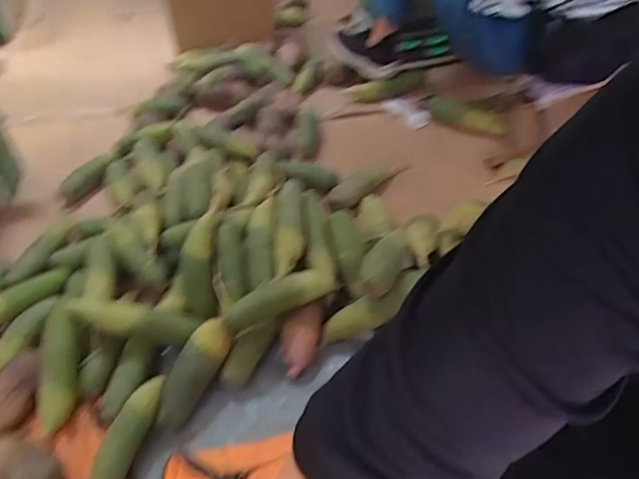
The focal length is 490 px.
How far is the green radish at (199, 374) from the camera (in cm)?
77.7
